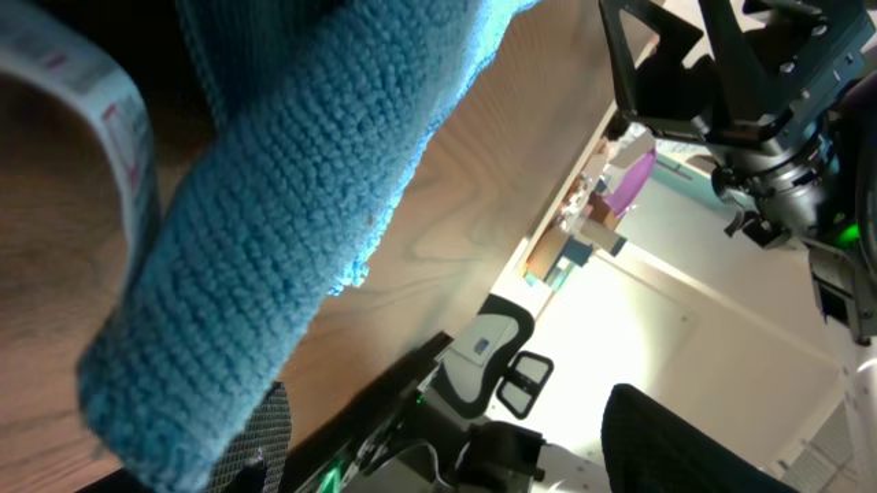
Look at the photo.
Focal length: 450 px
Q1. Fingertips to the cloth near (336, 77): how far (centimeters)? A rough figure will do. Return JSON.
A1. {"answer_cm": 7}

